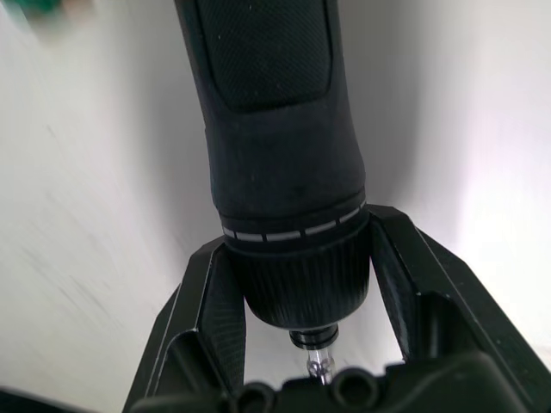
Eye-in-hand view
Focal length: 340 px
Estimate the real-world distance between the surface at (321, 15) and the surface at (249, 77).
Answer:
1.8 centimetres
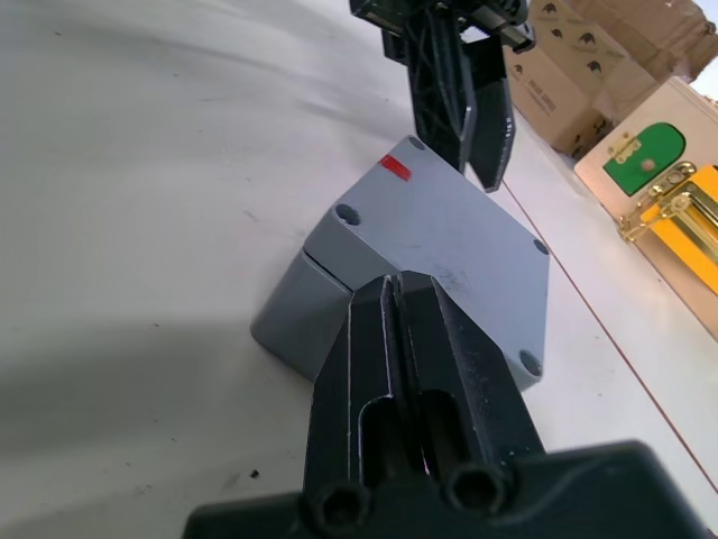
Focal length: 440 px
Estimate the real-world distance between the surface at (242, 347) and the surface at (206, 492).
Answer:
4.0 centimetres
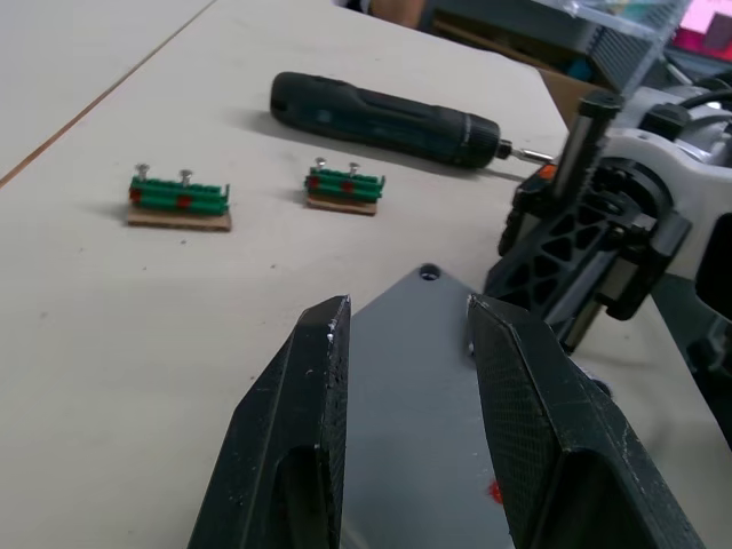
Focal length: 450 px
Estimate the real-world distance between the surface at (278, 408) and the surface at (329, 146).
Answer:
28.8 centimetres
